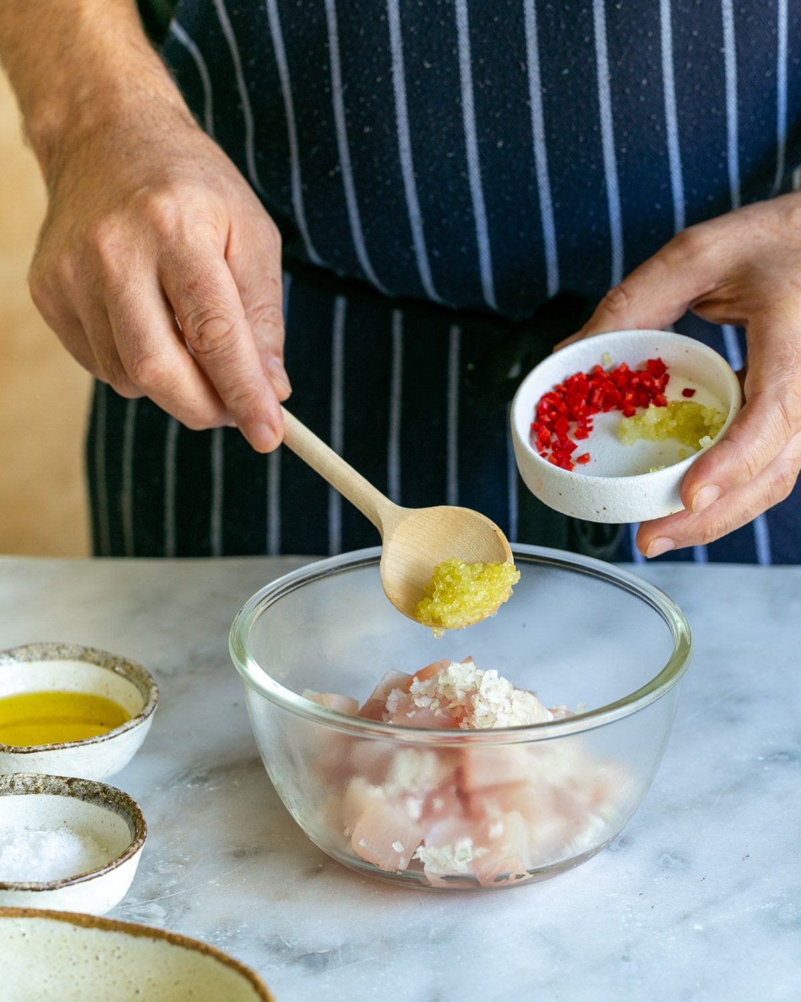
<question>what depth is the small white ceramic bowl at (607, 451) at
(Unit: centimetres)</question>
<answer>73.1</answer>
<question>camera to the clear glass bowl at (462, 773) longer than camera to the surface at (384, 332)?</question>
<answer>no</answer>
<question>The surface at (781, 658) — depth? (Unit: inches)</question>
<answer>31.6</answer>
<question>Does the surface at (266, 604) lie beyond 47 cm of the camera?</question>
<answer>yes</answer>
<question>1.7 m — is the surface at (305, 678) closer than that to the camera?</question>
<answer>yes</answer>
